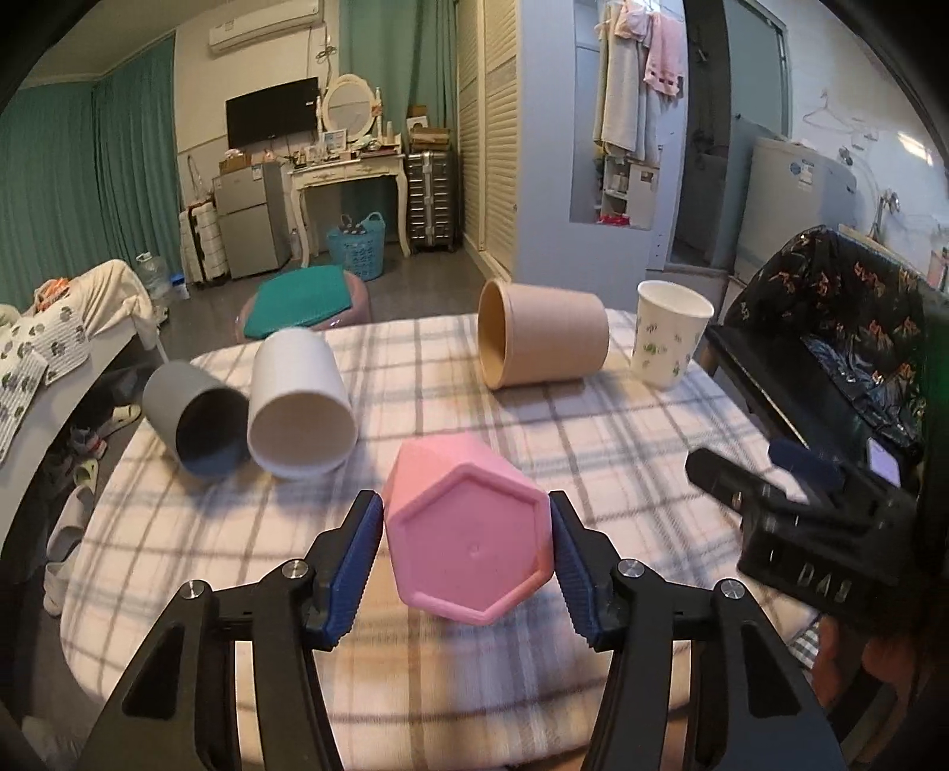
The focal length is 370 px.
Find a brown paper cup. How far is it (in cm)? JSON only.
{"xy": [535, 333], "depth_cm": 25.0}
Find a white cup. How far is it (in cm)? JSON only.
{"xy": [674, 314], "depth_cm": 24.7}
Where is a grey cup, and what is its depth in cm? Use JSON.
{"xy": [199, 416], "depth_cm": 24.7}
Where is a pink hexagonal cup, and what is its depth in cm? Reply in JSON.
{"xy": [466, 520], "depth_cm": 10.0}
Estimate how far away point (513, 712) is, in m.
0.119
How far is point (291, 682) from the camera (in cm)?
4.3
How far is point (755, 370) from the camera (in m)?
0.442
